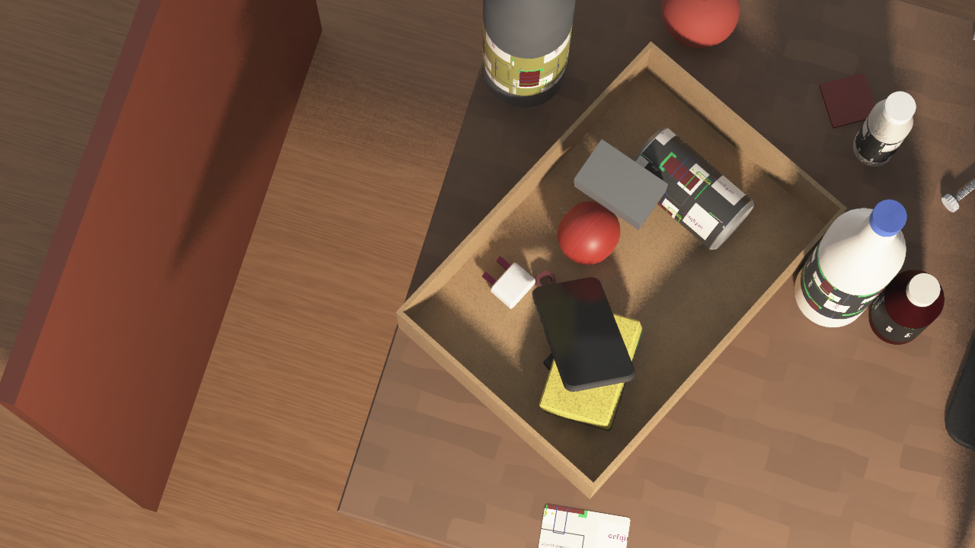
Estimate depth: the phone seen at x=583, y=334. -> 1.99m.
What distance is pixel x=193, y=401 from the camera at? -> 2.75m.
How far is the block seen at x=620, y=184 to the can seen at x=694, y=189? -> 0.09m.
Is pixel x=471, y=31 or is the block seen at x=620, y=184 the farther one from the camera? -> Pixel x=471, y=31.
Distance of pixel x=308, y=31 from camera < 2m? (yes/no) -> No.
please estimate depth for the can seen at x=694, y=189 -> 2.04m.
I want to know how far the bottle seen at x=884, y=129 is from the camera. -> 2.01m.
